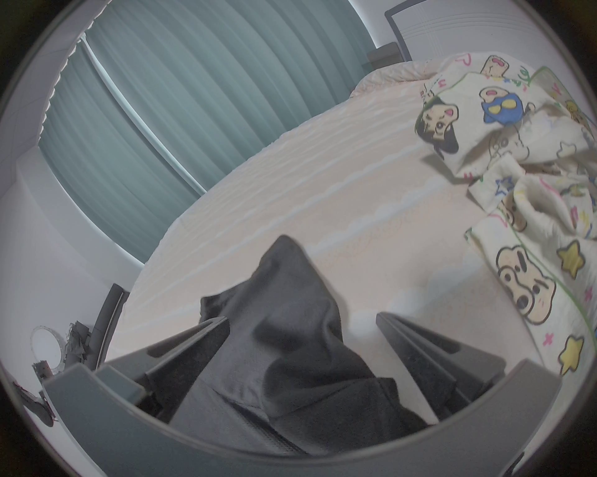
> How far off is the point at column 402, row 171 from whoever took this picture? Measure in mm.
149 mm
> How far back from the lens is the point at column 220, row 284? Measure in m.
0.190 m
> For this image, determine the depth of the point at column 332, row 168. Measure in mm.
233 mm
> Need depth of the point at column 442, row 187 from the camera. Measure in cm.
11.0 cm
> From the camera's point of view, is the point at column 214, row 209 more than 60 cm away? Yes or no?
no
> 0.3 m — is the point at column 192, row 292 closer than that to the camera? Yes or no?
yes
